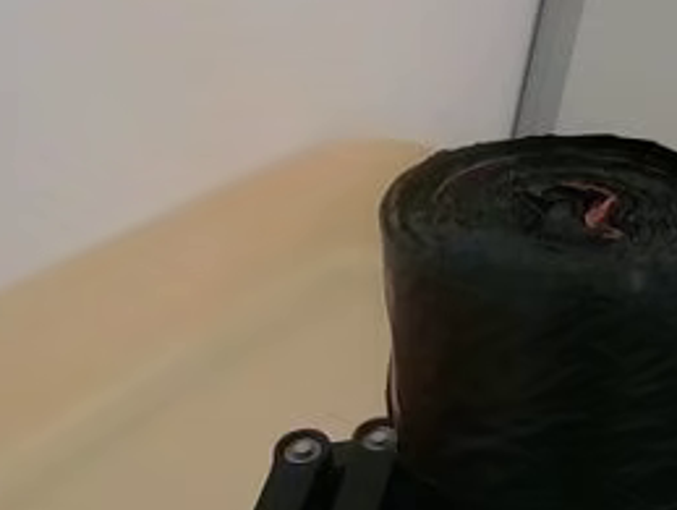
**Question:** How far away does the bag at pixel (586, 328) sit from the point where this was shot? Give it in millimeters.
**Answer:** 112

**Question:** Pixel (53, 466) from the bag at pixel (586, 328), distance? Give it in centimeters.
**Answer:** 40.8

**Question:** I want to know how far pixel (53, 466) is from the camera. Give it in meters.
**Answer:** 0.482

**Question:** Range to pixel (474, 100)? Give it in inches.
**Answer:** 30.3

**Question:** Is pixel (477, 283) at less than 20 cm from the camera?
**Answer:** yes

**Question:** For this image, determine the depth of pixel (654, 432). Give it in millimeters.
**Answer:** 117

